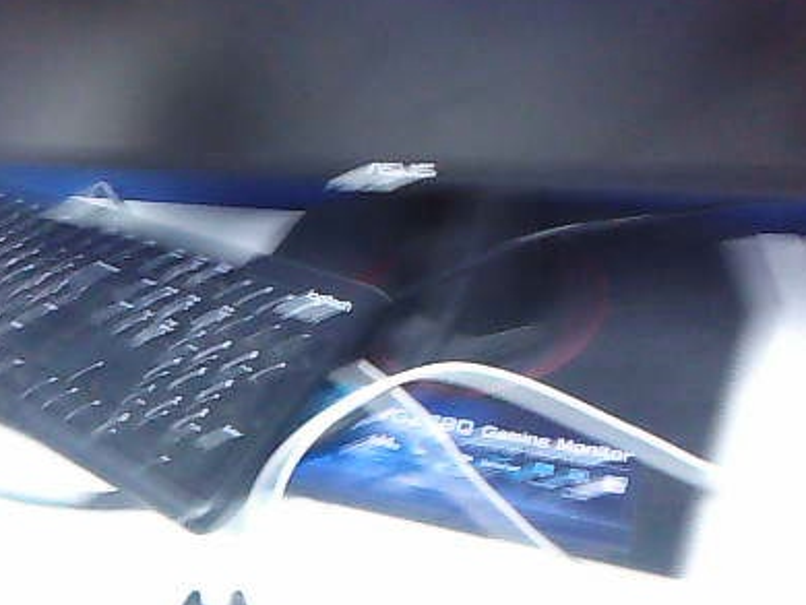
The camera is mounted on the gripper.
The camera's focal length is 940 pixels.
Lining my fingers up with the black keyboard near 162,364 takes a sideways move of 0.069 m left.
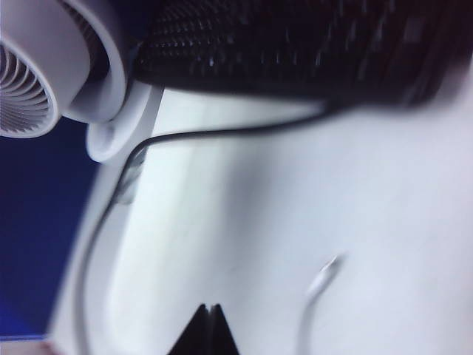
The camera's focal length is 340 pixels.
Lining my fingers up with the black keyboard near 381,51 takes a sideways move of 0.087 m right.
